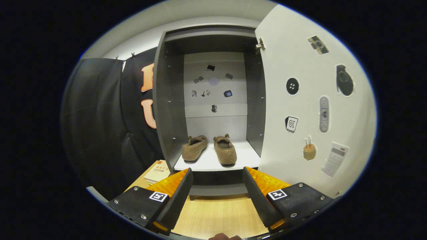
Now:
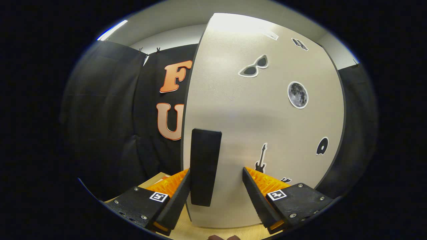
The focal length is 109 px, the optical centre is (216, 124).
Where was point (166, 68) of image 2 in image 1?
[142, 69]
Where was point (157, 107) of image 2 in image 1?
[142, 104]
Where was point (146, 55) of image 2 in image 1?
[123, 61]
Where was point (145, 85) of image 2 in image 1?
[127, 87]
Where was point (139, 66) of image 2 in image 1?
[119, 73]
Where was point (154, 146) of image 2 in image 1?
[147, 139]
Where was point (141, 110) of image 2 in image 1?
[129, 109]
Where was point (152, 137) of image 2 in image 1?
[143, 130]
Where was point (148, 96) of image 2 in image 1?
[132, 97]
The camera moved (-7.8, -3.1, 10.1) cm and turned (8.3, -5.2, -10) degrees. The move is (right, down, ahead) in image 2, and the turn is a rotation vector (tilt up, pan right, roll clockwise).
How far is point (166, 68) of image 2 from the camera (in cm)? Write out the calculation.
Match in image 1: (142, 69)
Lens distortion: too large to triangulate
Depth: about 72.1 cm
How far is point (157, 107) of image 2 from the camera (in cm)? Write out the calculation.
Match in image 1: (142, 104)
Lens distortion: too large to triangulate
Depth: about 73.8 cm
